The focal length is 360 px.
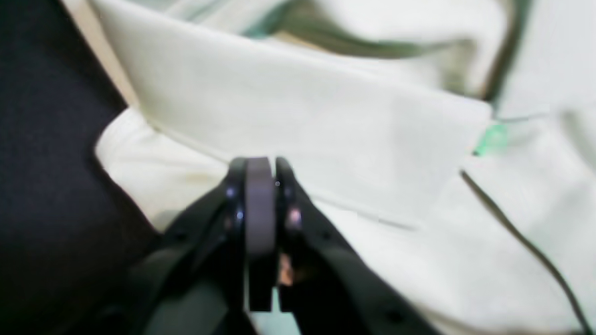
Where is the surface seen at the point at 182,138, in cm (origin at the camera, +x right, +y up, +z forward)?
(-4.5, 1.1, 13.8)

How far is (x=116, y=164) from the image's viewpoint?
0.140m

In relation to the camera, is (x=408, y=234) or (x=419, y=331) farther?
(x=408, y=234)

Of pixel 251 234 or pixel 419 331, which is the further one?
pixel 251 234

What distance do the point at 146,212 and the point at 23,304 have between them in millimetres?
79

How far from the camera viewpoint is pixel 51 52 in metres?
0.137

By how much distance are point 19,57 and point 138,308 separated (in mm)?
132

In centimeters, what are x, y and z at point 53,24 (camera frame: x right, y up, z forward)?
(-9.5, 5.6, 13.6)

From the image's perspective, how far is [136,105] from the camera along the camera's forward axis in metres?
0.139

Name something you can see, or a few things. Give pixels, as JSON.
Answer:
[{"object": "T-shirt", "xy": [358, 141]}]

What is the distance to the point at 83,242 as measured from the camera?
0.480 ft

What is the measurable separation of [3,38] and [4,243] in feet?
0.282

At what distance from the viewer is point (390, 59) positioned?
155mm

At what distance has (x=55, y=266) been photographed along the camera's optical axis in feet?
0.481

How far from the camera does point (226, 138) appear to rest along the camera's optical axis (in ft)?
0.448

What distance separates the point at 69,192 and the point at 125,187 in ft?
0.092

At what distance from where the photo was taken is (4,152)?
0.139 m
